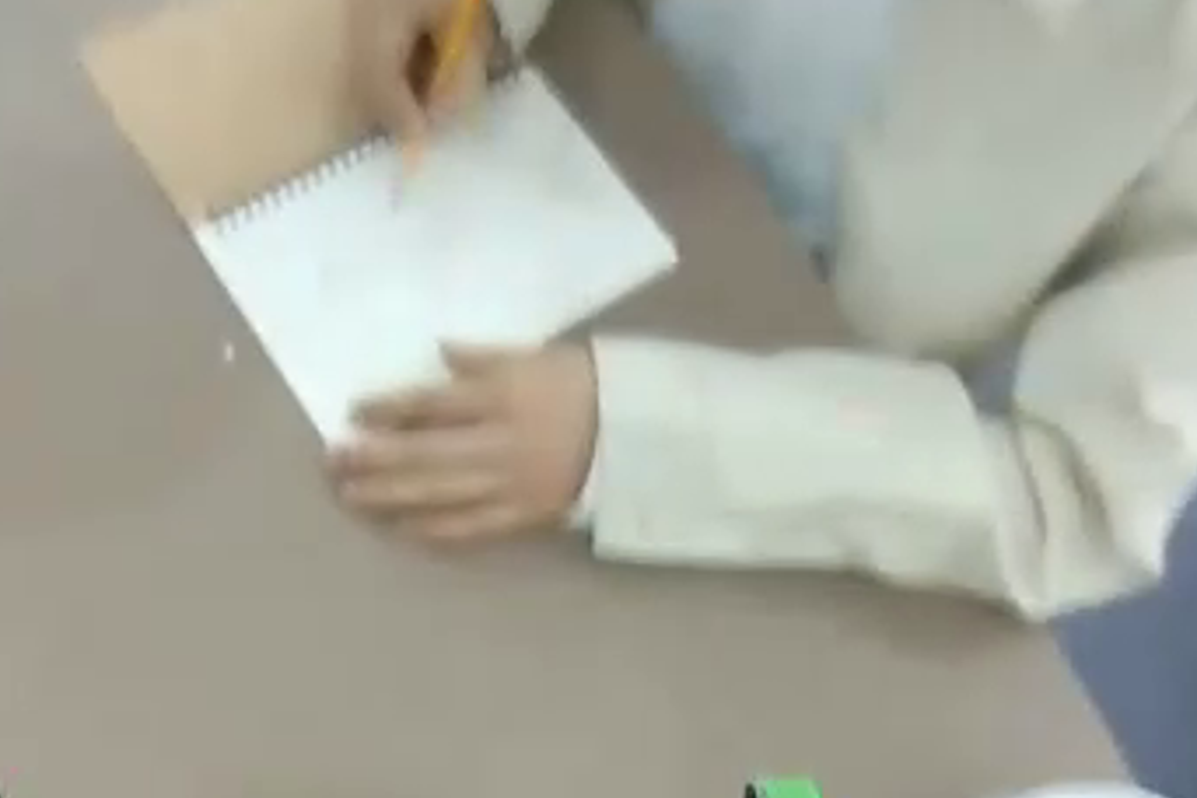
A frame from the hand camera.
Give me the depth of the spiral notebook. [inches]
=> 24.5 inches.
